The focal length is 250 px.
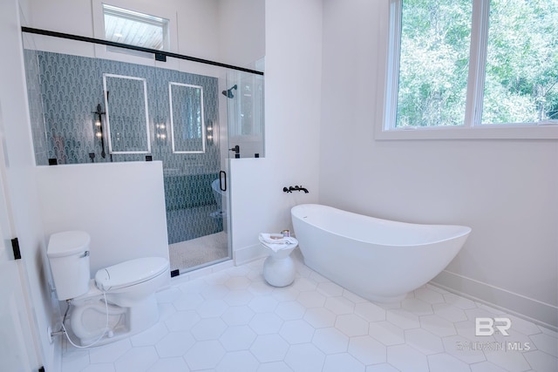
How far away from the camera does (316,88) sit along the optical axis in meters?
3.23

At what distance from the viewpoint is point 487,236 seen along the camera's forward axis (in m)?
2.03

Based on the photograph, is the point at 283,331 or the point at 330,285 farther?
the point at 330,285

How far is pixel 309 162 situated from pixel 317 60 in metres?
1.32

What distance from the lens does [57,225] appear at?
1.83m

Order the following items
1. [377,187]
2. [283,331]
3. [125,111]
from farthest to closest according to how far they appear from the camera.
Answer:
1. [377,187]
2. [125,111]
3. [283,331]

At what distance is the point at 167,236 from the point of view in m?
2.41

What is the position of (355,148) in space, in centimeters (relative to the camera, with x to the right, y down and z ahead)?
(90, -44, 293)

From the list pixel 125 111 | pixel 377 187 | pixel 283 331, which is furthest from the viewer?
pixel 377 187

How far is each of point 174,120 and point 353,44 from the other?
2161mm

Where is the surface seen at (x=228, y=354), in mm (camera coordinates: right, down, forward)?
(-323, 1083, 1593)

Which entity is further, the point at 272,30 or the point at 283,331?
the point at 272,30

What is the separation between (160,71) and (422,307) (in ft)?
10.2

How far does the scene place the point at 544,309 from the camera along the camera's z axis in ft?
5.88

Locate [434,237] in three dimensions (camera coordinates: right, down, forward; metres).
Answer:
(1.33, 0.44, 2.12)

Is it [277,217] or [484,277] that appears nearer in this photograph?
[484,277]

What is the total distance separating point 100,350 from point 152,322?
0.32 m

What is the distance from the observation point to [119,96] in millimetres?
2199

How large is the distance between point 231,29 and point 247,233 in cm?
270

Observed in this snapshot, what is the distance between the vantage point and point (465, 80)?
2.14 m

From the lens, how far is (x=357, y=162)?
2.93 meters

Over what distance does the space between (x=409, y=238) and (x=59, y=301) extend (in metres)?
2.96

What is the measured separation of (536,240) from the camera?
1817 millimetres
